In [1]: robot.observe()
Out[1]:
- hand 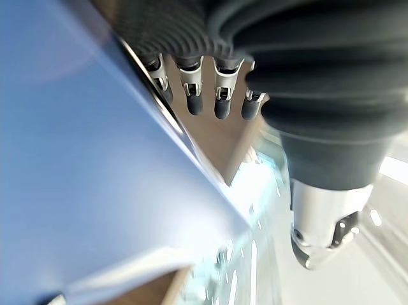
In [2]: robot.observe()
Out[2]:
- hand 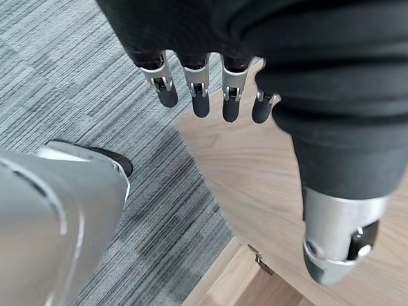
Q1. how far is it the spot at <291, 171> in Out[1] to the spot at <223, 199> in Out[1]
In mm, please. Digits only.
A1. 75

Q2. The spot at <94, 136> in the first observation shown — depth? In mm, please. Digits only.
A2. 79

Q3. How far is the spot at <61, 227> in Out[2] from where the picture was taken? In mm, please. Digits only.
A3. 182

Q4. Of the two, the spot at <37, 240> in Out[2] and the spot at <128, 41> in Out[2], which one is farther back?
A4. spot at <37, 240> in Out[2]

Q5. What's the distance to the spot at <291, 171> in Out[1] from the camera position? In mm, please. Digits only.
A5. 85

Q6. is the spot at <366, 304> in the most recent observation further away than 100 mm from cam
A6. Yes.

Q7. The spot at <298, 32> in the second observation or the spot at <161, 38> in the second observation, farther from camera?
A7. spot at <161, 38> in the second observation

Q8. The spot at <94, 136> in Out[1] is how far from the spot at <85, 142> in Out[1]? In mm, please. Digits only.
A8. 4

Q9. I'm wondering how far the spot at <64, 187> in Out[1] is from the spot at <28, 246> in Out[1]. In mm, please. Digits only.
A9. 42

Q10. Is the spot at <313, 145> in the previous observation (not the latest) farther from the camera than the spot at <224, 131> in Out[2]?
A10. No.

